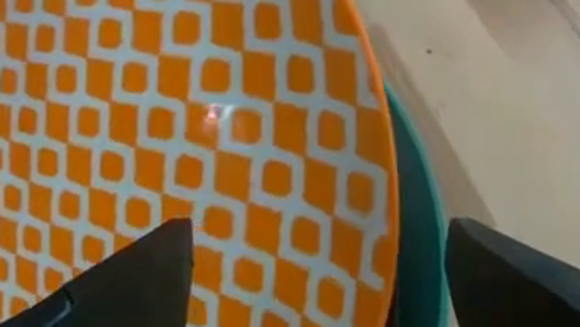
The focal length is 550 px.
Guess how far the spot at <112, 266> is from the lens. Give it in centimetres. Leave out the unit.
8.1
Need the closer of the spot at <410, 19> and the spot at <454, 292> to the camera.
spot at <454, 292>
how about the spot at <210, 14>, is it farther than 10 centimeters from the camera
Yes or no?
Yes
What's the distance from my viewpoint to the spot at <496, 161>? Give it in centimetres. Leave out the unit.
23.2
Range to the spot at <323, 193>? Give it in centimetres. Leave out the unit.
13.2
How far are the spot at <496, 161> and the spot at <323, 193> from each other? Give it in centimetres. Leave out the unit.
12.8
Estimate depth: the spot at <71, 46>. Give it in centimetres. Leave out the unit.
17.2
From the spot at <454, 292>, how far is the spot at <71, 46>? Give it in centimetres. Leave out the unit.
13.5
